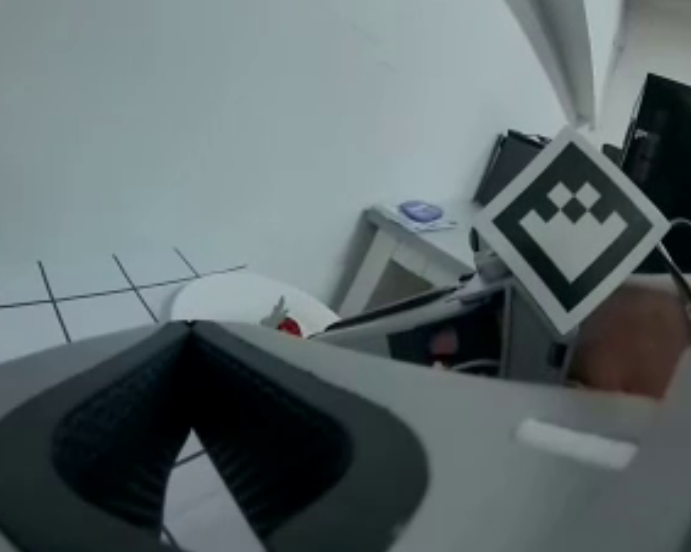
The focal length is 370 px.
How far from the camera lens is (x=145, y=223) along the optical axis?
0.373 m

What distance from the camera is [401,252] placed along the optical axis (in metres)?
0.752

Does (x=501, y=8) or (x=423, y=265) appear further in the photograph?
(x=501, y=8)

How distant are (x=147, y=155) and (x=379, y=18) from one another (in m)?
0.406

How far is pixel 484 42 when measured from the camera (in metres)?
0.819

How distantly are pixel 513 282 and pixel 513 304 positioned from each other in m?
0.011

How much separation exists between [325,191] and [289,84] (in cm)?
21.6

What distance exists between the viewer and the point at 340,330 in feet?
0.755

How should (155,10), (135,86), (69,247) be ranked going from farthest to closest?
1. (69,247)
2. (135,86)
3. (155,10)

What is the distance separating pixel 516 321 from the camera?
0.604 ft

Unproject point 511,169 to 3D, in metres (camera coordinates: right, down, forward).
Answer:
(0.553, -0.309, 1.223)

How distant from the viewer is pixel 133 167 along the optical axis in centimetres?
31.9

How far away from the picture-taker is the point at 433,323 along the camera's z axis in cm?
20.2

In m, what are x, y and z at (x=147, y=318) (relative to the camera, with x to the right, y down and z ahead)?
(-0.137, 0.038, 0.248)

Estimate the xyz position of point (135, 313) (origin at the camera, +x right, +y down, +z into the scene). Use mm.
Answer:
(-146, 35, 244)

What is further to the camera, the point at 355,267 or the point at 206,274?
the point at 355,267

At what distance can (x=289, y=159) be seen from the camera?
497mm

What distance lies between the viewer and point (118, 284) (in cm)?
25.9

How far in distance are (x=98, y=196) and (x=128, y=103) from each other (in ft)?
0.341

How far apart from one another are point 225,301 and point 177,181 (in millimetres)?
171

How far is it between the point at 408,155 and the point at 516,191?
2.081ft

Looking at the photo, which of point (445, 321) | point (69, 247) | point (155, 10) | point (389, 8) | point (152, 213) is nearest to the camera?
point (445, 321)

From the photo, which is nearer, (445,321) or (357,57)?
(445,321)
